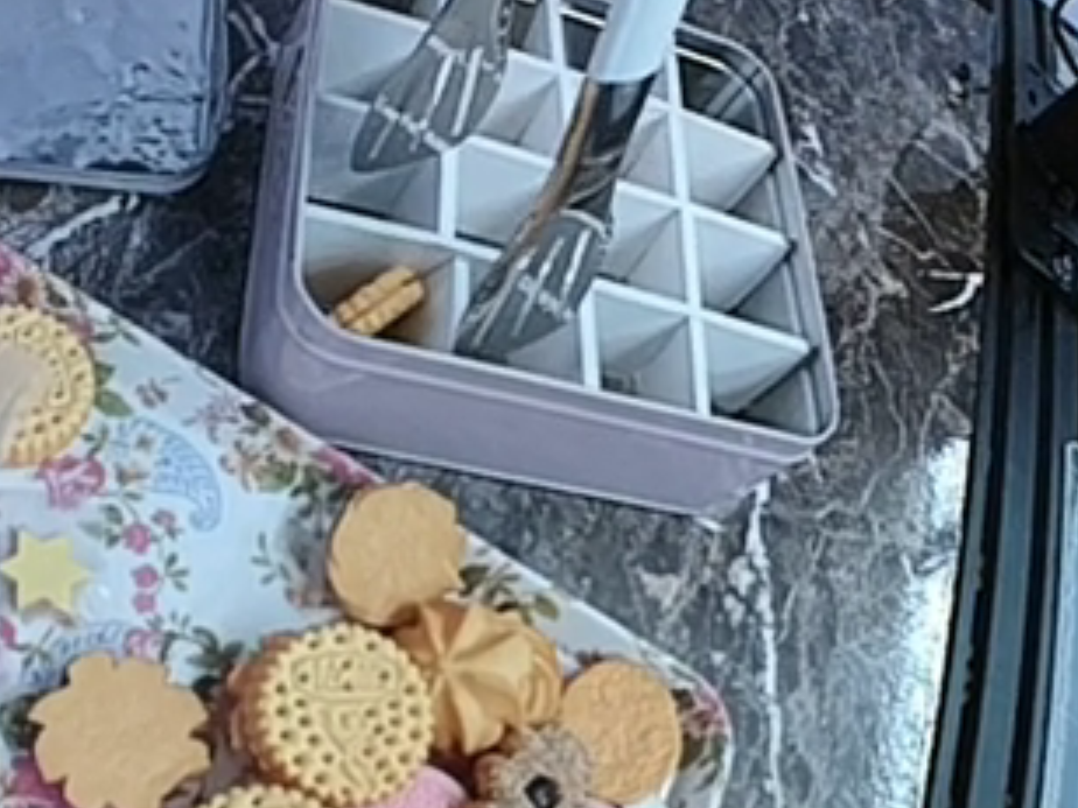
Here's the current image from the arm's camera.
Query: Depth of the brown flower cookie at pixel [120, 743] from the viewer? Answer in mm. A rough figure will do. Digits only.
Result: 281
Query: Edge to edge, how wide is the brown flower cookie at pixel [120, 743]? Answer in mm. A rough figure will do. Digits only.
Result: 37
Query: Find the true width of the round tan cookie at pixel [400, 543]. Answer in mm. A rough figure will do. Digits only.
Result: 38
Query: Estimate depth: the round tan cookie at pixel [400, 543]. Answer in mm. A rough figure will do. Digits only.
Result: 331
